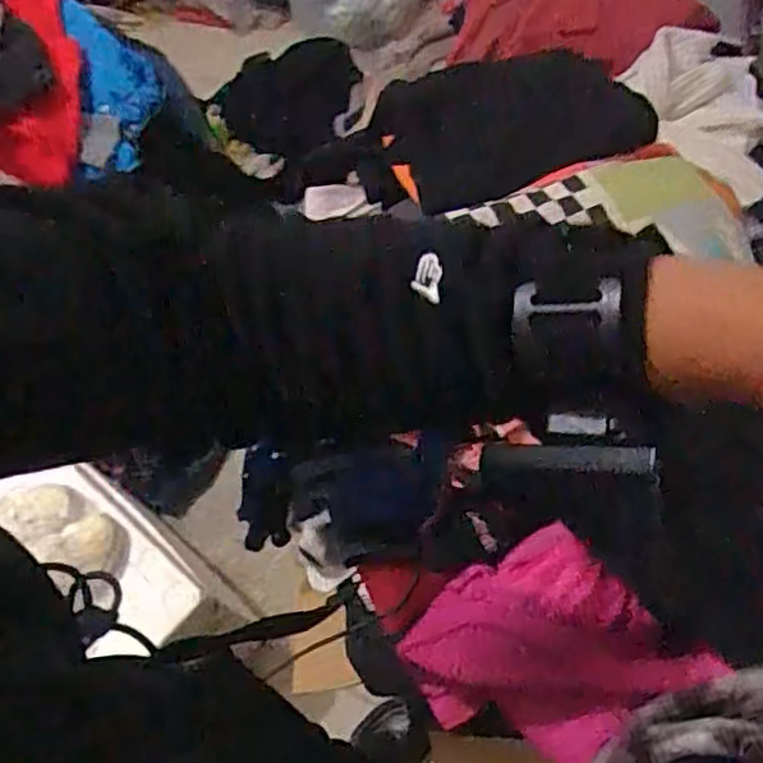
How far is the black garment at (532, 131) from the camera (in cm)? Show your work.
Opposite edges: (391, 164), (640, 93)
Physical span ~ 34.2 cm
Apparent span = sqrt((640 - 391)**2 + (164 - 93)**2) = 259 px
Focal length ~ 730 px
Depth = focal length * physical span / apparent span = 730 * 34.2 / 259 = 96.4 cm
